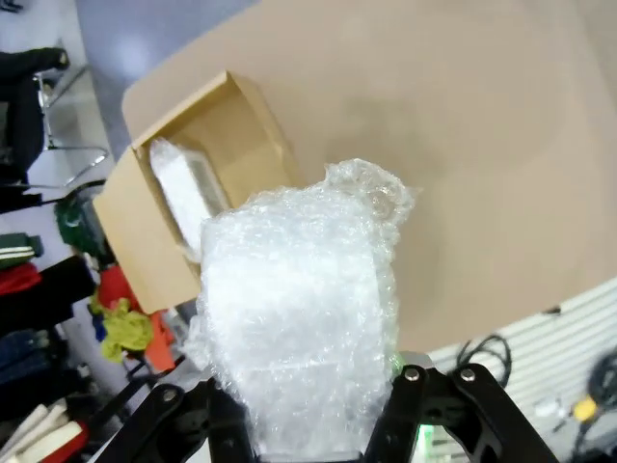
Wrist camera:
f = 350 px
The camera sees point (476, 235) at a depth of 46 cm.
Looking at point (601, 325) and point (238, 268), what sits nearer the lens is point (238, 268).
The camera sees point (49, 269) at a depth of 123 cm.
